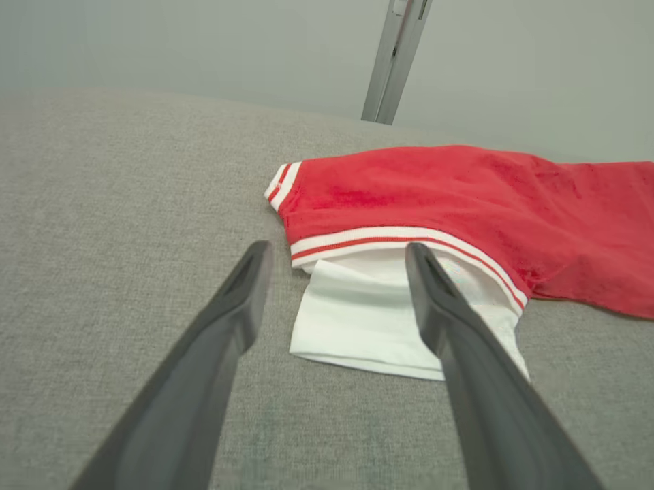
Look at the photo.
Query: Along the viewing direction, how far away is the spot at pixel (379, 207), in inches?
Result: 9.1 in
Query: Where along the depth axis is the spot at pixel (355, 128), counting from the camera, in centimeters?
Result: 39.2 cm
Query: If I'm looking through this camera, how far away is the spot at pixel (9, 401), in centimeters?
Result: 13.7 cm
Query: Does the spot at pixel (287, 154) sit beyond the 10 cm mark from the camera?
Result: yes
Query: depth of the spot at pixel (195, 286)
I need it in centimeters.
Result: 18.9 cm
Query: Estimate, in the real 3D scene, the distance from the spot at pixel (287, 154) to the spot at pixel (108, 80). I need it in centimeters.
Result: 58.8 cm
